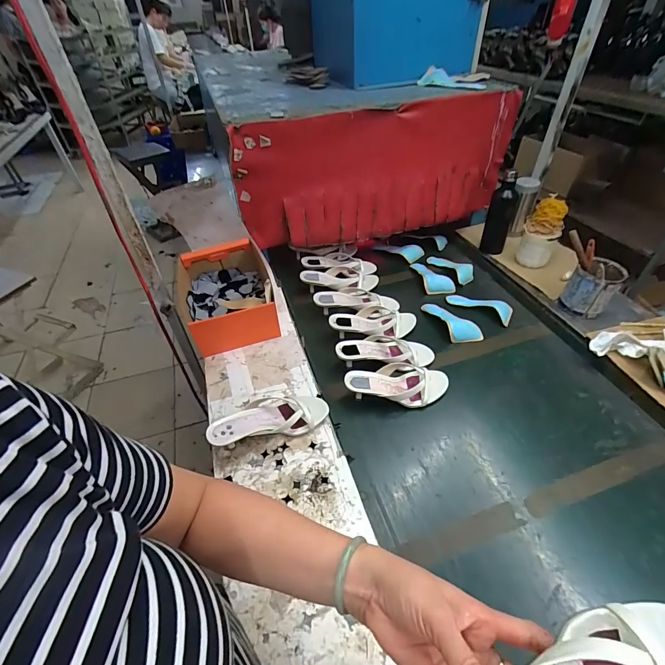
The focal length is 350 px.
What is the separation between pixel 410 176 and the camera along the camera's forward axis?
1040mm

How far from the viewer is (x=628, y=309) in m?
0.962

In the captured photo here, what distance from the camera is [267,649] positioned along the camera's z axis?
457mm

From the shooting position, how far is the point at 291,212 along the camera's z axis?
3.272 ft

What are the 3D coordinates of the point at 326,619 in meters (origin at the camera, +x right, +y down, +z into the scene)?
(-0.008, 0.385, 0.474)

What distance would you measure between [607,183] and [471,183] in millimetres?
1733

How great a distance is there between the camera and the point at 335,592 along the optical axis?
29.4 centimetres

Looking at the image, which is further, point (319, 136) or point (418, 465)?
point (319, 136)

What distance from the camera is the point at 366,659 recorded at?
1.457 feet

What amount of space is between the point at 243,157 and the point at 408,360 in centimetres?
62.0

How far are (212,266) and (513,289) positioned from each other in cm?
86.7

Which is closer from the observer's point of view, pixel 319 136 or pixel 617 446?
pixel 617 446

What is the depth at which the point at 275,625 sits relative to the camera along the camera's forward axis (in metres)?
0.472

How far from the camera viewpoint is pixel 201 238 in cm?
102.8

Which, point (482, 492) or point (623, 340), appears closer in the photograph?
point (482, 492)

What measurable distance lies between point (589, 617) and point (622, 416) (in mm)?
614

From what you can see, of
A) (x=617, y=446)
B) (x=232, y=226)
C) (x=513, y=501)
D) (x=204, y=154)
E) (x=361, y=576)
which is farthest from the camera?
(x=204, y=154)

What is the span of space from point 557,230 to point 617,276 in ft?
0.670

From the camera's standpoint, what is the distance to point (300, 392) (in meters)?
0.736

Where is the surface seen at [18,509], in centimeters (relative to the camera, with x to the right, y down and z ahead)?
(-15.7, 8.8, 17.6)

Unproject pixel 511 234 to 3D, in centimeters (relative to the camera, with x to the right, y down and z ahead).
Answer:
(62.9, -34.6, 124.0)

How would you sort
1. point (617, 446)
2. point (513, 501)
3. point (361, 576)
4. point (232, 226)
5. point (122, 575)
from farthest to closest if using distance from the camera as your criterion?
point (232, 226)
point (617, 446)
point (513, 501)
point (361, 576)
point (122, 575)

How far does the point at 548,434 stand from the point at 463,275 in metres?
0.540
